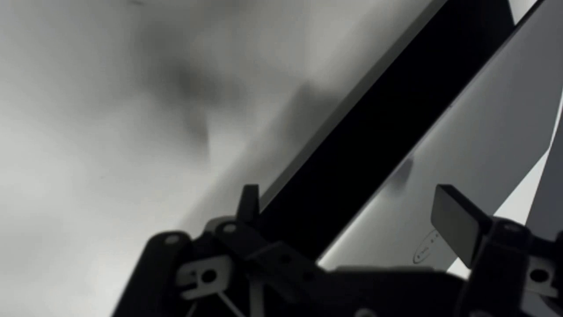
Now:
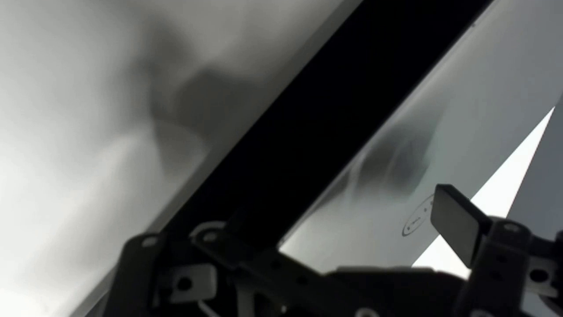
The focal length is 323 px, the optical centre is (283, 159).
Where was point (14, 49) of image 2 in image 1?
[152, 130]
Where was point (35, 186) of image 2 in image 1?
[148, 219]
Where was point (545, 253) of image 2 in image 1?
on the gripper
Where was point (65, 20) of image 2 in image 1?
[182, 111]
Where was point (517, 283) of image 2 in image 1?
on the gripper
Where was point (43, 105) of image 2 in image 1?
[162, 164]
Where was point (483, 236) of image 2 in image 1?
on the gripper
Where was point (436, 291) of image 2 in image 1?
on the gripper
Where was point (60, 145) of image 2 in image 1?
[167, 190]
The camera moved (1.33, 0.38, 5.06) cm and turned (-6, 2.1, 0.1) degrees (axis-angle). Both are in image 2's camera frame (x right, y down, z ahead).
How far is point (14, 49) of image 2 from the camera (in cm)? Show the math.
In image 1: (152, 130)
Lens distortion: small
Corrected for the turn = (152, 130) rotated by (6, -2.1, -0.1) degrees = (136, 95)
Disparity in x = 136 − 14 = 122 px
Pixels from centre = 136 − 283 = -147 px
Depth = (focal length × move right − pixels from centre × move ahead) ÷ disparity = (323 × 1.33 − (-147) × 5.06) ÷ 122 = (429.59 − (-743.82)) ÷ 122 = 1173.41 ÷ 122 = 9.6 cm
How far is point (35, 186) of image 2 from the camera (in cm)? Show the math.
In image 1: (148, 219)
Lens distortion: small
Corrected for the turn = (148, 219) rotated by (6, -2.1, -0.1) degrees = (136, 185)
Disparity in x = 136 − 35 = 101 px
Pixels from centre = 136 − 283 = -147 px
Depth = (focal length × move right − pixels from centre × move ahead) ÷ disparity = (323 × 1.33 − (-147) × 5.06) ÷ 101 = (429.59 − (-743.82)) ÷ 101 = 1173.41 ÷ 101 = 11.6 cm
